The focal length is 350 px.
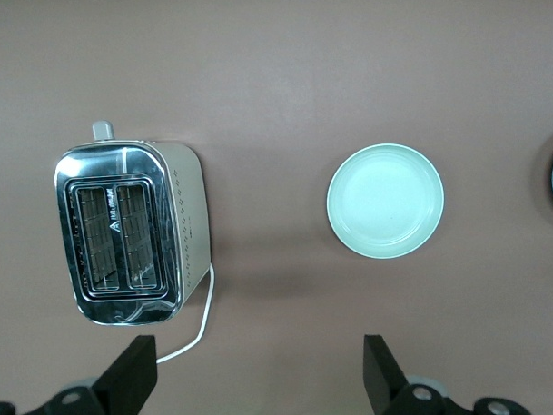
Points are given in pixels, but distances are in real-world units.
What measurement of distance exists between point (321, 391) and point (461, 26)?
2.305 ft

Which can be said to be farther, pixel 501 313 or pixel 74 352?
pixel 74 352

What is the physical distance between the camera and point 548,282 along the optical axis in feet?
2.054

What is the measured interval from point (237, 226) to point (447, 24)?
488 mm

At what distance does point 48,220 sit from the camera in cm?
65.8

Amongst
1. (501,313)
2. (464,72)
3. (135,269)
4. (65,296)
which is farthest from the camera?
(65,296)

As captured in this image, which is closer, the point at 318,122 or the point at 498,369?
the point at 318,122

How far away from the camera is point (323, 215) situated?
62.8cm

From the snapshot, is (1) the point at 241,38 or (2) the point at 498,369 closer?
(1) the point at 241,38

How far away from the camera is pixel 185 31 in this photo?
58.9 cm

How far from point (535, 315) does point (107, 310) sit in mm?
730

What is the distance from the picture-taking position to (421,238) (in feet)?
2.004

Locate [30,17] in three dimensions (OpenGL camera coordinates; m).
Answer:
(-0.414, 0.319, -0.598)

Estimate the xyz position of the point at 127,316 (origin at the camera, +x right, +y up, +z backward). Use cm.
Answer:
(-20.2, -14.8, -47.9)

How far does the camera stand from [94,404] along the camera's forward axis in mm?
103

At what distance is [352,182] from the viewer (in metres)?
0.609

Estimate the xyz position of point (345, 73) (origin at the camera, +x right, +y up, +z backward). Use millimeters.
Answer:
(116, 225, -586)

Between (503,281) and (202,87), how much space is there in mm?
640

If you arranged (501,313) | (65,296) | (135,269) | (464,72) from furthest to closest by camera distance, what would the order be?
1. (65,296)
2. (501,313)
3. (464,72)
4. (135,269)

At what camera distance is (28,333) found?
69.9 cm

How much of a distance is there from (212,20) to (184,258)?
39.3 centimetres

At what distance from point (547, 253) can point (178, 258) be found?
0.635 metres

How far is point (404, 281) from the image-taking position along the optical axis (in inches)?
25.19
